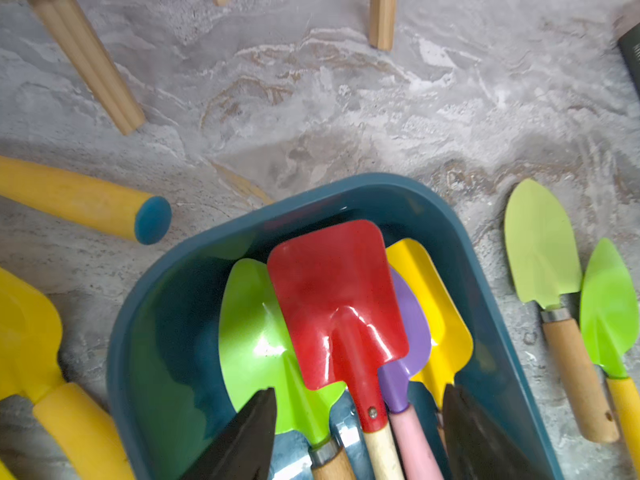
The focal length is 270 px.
The side-to-side move that centers the gripper on the red shovel seen at (336, 303) is 0.5 inches to the left.
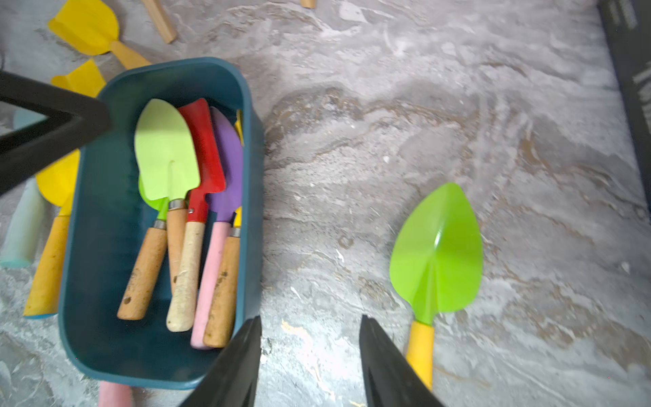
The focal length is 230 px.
The side-to-side move that centers the gripper on the yellow handle seen at (420, 351) is 3.3 inches to the right.
